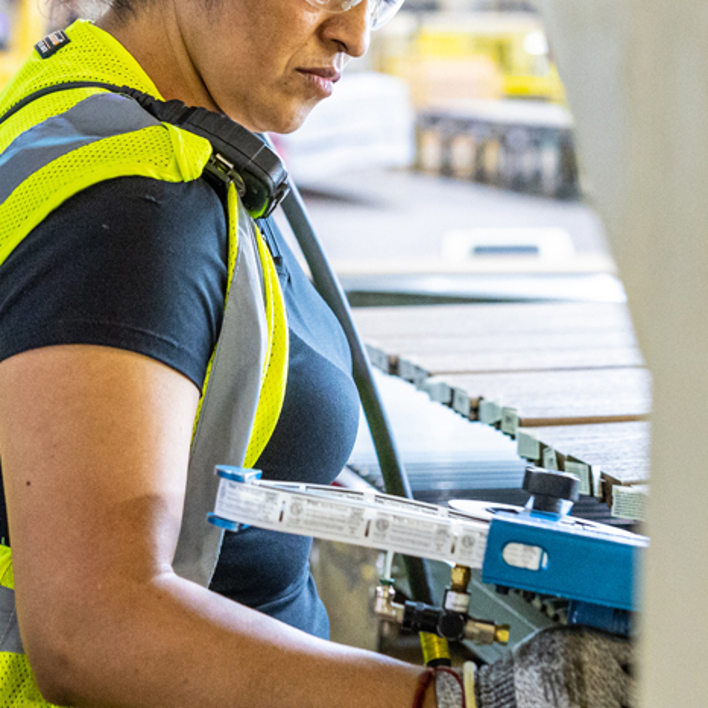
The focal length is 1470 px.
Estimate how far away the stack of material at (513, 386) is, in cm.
181.0
